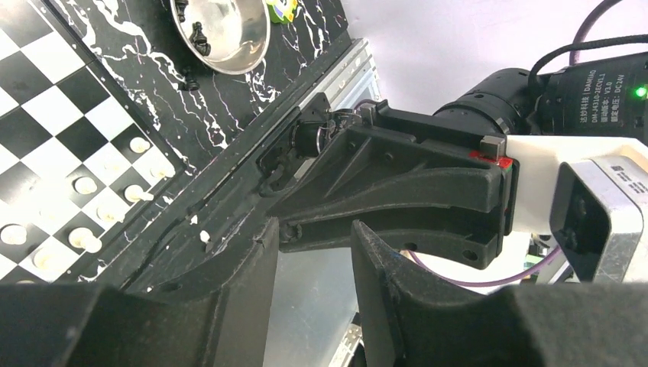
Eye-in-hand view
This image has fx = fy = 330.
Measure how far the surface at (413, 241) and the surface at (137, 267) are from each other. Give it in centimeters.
33.1 cm or so.
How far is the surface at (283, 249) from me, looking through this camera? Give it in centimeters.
Looks like 19.7 cm.
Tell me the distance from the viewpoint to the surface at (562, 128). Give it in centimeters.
19.5 cm.
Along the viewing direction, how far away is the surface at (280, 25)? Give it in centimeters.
I'd estimate 50.9 cm.
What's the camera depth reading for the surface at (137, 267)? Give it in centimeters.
The surface at (137, 267) sits about 38.0 cm away.
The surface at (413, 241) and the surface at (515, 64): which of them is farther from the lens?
The surface at (515, 64) is further.
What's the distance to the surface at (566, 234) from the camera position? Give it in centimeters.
Somewhere near 15.0 cm.
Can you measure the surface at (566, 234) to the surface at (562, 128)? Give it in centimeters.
7.8 cm or so.
